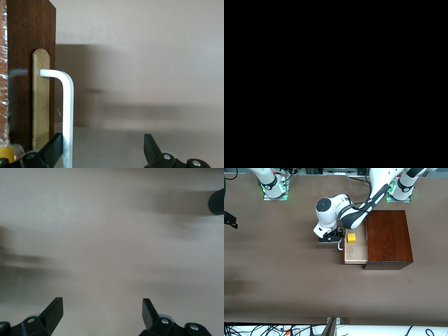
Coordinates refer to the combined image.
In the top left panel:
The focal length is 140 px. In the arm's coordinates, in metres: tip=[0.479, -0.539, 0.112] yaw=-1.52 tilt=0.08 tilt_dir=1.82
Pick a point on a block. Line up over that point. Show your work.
Block: pixel (6, 154)
Spot straight below the gripper: (112, 109)
Offset right in the image ~ -0.083 m
Offset up in the image ~ 0.006 m, after correcting for the viewing angle (in raw pixels, the point is below the landing spot)
Image right, in the arm's axes = (cos(yaw), sin(yaw)) = (cos(-1.52), sin(-1.52)) = (0.051, -0.999)
Image up, in the arm's axes = (-sin(yaw), cos(yaw)) = (0.999, 0.051)
Move = offset right * image right + offset up * image up = -0.083 * (0.051, -0.999) + 0.006 * (0.999, 0.051) = (0.002, 0.083) m
Target = tip + move = (0.479, -0.539) + (0.002, 0.083) = (0.481, -0.456) m
Length of the move = sqrt(0.002**2 + 0.083**2) = 0.083 m
Already lined up (within 0.02 m)? 0.083 >= 0.02, so no
